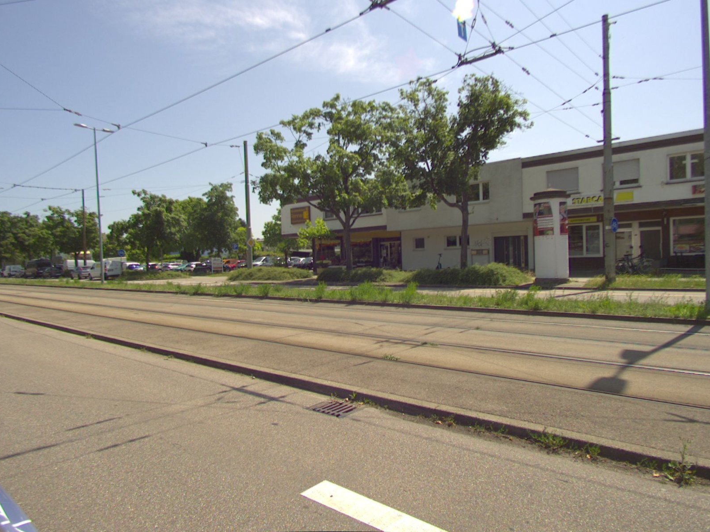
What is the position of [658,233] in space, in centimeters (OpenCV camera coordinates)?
(1715, -178, 2582)

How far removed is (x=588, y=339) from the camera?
7.61 m

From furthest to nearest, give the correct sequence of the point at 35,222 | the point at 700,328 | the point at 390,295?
1. the point at 35,222
2. the point at 390,295
3. the point at 700,328

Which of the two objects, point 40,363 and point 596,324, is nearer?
point 40,363

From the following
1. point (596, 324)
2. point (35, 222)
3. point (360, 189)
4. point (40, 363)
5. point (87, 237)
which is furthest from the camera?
point (35, 222)

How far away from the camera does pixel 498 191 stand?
28.4 m

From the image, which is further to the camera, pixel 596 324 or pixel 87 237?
pixel 87 237

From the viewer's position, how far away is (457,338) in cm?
794

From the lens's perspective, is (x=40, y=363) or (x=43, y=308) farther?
(x=43, y=308)

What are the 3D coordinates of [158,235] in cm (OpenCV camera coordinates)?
(-2042, -312, 4507)

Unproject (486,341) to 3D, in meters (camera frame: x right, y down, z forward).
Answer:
(2.23, 1.24, 7.63)

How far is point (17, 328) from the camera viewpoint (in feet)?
37.5

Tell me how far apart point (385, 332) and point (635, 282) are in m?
14.3

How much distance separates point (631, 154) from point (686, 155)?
2.31 m

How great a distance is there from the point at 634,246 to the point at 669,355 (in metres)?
23.6

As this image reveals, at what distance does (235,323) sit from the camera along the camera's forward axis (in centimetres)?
1072

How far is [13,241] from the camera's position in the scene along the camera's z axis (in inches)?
3001

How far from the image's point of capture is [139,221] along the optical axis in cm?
4191

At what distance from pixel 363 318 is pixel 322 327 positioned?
1578mm

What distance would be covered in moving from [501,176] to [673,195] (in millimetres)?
8847

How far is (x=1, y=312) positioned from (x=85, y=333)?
847 centimetres

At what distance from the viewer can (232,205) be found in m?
47.5

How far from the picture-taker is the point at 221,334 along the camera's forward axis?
9.30 meters
